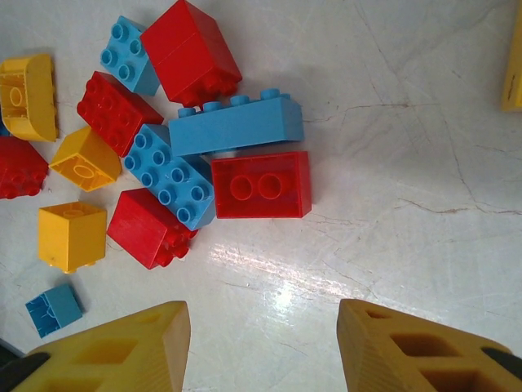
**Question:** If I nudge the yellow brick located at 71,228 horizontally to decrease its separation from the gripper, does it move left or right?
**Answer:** right

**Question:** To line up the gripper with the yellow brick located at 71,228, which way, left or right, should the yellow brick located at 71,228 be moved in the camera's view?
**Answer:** right

